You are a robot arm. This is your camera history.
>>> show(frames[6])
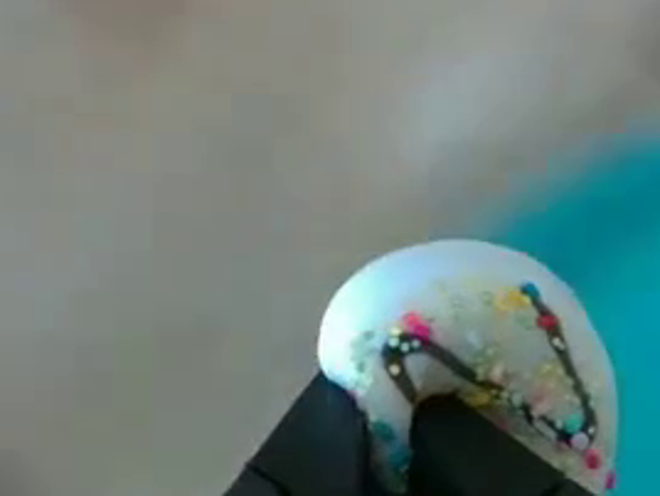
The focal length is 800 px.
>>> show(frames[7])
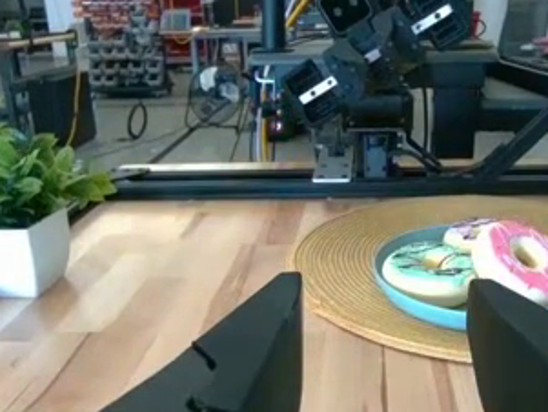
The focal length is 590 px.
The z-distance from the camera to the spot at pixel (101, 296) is 0.444 m.
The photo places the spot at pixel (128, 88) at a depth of 3.875 m.
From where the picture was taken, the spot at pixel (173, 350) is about 0.381 m away.
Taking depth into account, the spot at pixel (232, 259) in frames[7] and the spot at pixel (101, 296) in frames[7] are 0.099 m apart.
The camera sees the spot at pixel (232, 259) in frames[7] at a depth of 0.473 m.
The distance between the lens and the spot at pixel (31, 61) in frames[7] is 3.680 m.
